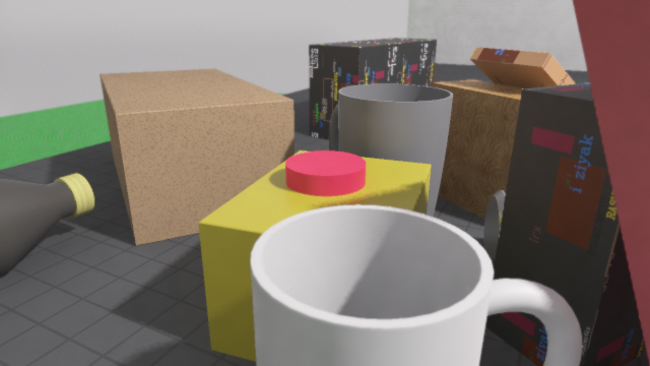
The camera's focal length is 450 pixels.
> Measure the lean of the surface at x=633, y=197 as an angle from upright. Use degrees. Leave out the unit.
0
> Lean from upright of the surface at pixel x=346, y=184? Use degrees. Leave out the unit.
0
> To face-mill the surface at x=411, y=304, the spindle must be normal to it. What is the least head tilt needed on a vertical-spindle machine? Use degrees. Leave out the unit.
90
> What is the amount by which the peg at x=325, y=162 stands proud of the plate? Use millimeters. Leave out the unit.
11
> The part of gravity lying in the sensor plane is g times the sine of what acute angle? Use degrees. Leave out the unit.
70
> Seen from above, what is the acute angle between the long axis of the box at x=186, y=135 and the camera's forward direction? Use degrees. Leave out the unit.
28
